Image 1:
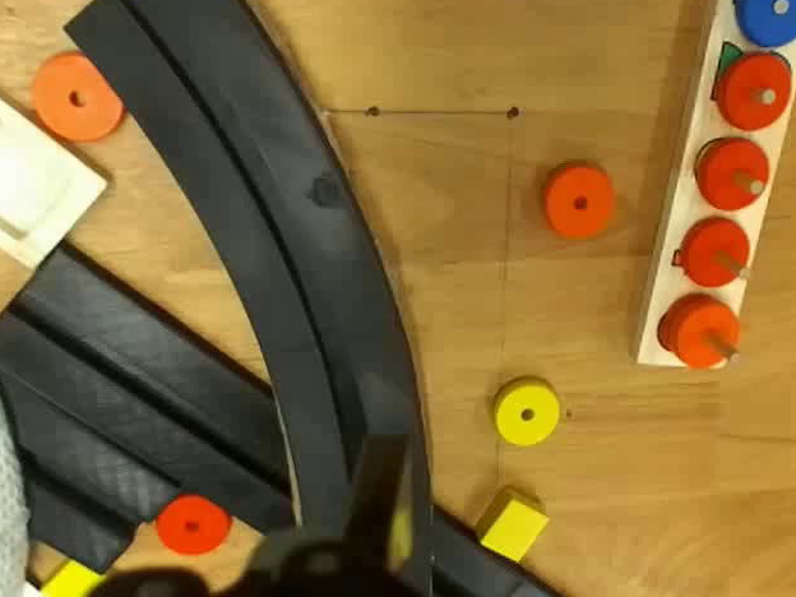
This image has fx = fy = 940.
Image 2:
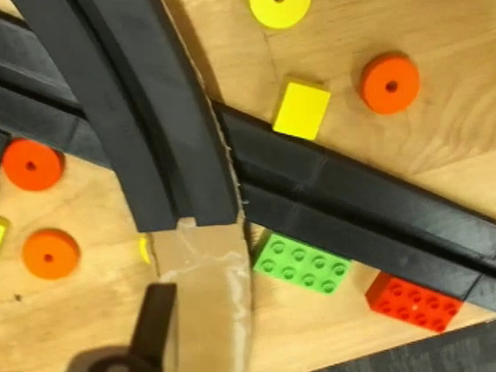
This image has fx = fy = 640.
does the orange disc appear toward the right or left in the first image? left
